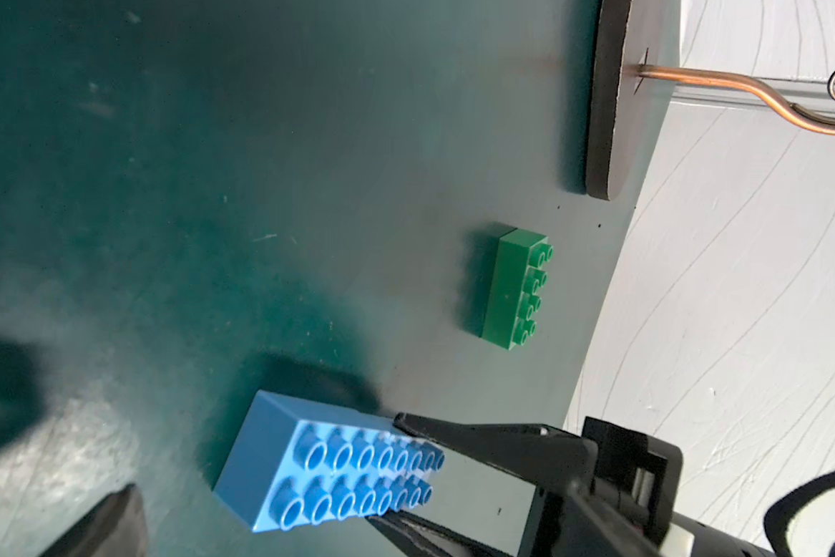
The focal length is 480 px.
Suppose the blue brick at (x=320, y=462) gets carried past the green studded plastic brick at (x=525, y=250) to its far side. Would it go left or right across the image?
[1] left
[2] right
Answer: 2
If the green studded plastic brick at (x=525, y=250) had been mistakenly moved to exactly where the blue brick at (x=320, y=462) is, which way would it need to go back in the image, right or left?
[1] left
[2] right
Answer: 2
